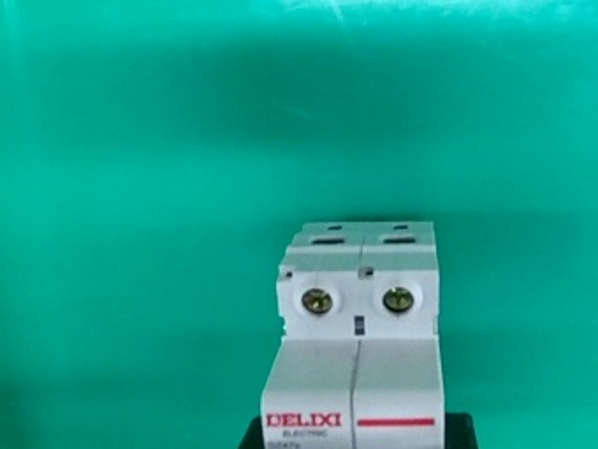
Input: How far away from the viewer does point (361,97) sit?
A) 396 millimetres
B) 189 millimetres
Output: B) 189 millimetres
Input: Tell me which of point (359,16) and the breaker at (357,360) sits nearer to the lens.
A) the breaker at (357,360)
B) point (359,16)
Output: A) the breaker at (357,360)
Input: how far apart point (359,16) and the breaker at (357,360)
A) 93 millimetres
B) 188 millimetres
Output: A) 93 millimetres
Input: Depth of point (197,414) from the viewer?
A) 226 millimetres
B) 151 millimetres
Output: A) 226 millimetres
Input: Which lies at a shorter distance from the camera: point (27,298) or point (379,7)?
A) point (27,298)
B) point (379,7)
Output: B) point (379,7)
